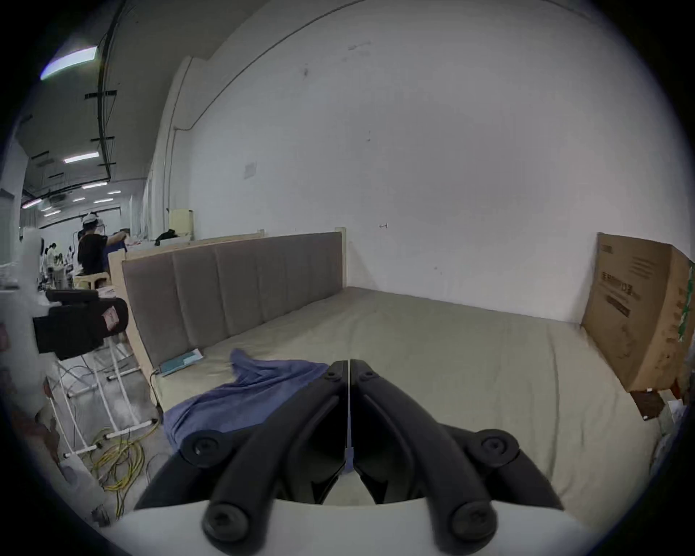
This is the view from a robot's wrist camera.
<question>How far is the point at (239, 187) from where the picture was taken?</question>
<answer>1.87 m</answer>
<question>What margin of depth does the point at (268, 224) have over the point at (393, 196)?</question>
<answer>0.63 m</answer>
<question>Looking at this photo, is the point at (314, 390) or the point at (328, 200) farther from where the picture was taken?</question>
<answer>The point at (328, 200)</answer>
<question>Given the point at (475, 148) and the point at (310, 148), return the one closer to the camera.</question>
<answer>The point at (475, 148)</answer>
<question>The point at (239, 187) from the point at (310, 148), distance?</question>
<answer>1.05 m</answer>
